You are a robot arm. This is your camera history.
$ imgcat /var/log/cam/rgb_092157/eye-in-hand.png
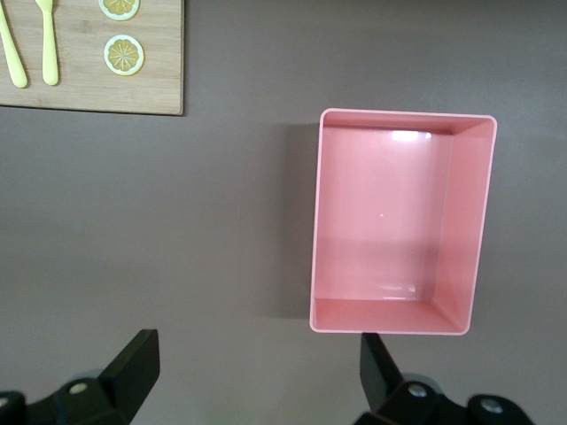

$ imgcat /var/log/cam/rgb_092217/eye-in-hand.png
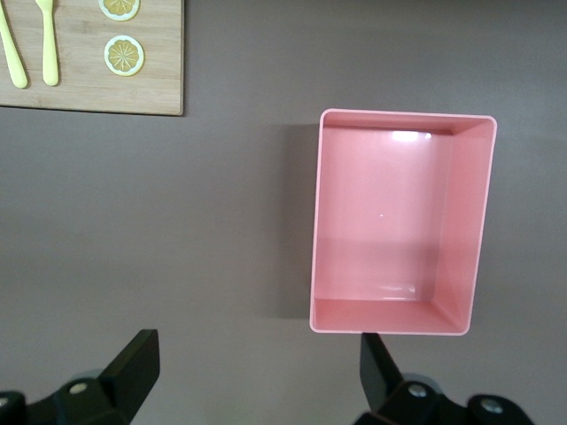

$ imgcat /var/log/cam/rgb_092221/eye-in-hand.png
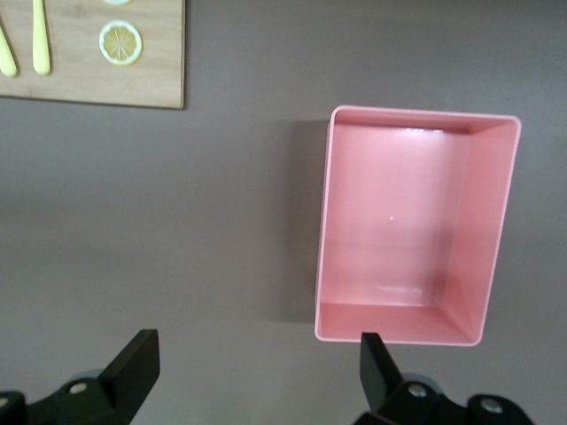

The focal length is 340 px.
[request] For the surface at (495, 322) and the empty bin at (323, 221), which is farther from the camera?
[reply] The surface at (495, 322) sits farther back.
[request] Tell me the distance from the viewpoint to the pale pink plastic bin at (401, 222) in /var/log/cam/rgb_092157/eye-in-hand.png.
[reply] Looks like 0.578 meters.
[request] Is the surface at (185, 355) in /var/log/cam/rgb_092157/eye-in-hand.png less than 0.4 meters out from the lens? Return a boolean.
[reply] False
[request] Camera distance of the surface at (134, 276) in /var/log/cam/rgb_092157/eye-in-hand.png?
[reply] It's roughly 0.589 meters from the lens.
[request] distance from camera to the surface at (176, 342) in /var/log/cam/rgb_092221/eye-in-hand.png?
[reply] It's 0.589 meters away.
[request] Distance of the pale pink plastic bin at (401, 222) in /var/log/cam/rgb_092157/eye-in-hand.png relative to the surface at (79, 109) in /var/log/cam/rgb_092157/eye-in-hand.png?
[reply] Best guess: 0.553 meters.
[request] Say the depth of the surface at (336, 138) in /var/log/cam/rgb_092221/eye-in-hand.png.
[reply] I'd say 0.521 meters.
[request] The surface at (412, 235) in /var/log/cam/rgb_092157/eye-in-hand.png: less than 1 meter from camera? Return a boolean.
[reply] True
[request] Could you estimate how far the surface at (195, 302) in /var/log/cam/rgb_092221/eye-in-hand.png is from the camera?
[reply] 0.574 meters or so.
